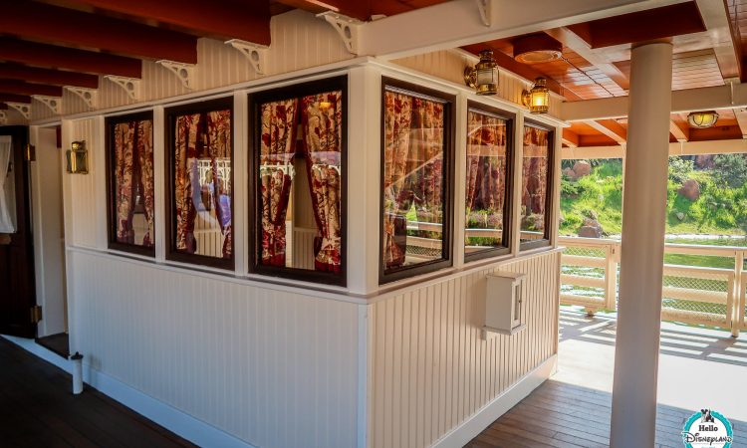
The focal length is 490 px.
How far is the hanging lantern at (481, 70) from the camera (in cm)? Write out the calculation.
Edges: (484, 49), (484, 95)
Physical size ~ 26.2 cm
Size in the image = 95 - 49 = 46 px
Distance from the camera = focal length * physical size / size in the image = 490 * 26.2 / 46 = 279.1 cm
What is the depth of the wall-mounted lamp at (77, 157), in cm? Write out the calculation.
Edges: (76, 140), (77, 174)
Physical size ~ 28.4 cm
Size in the image = sqrt((77 - 76)**2 + (174 - 140)**2) = 34 px
Distance from the camera = focal length * physical size / size in the image = 490 * 28.4 / 34 = 409.3 cm
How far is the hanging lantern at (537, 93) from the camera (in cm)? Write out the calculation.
Edges: (538, 77), (538, 114)
Physical size ~ 26.8 cm
Size in the image = 114 - 77 = 37 px
Distance from the camera = focal length * physical size / size in the image = 490 * 26.8 / 37 = 354.9 cm
